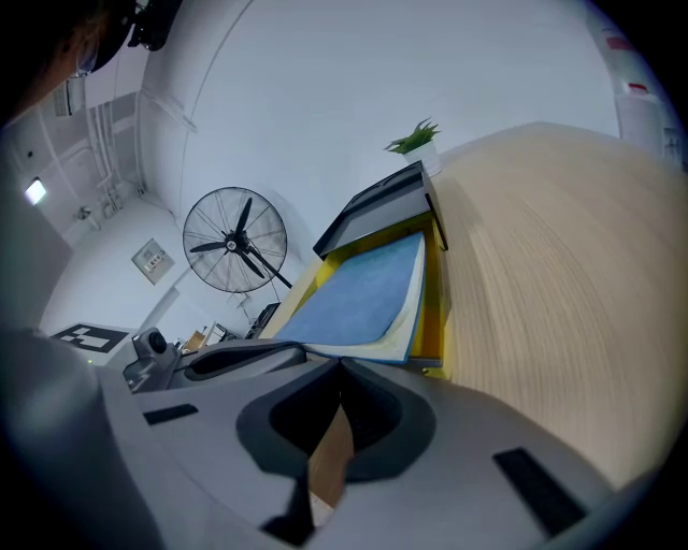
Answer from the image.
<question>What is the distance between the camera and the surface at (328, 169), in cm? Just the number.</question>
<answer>78.7</answer>
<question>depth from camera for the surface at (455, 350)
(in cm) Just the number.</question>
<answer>11.1</answer>
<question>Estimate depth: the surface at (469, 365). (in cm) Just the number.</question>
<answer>9.5</answer>
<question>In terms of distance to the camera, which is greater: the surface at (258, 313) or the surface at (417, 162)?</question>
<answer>surface at (258, 313)</answer>
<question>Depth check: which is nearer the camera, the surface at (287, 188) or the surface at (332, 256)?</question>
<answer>surface at (332, 256)</answer>
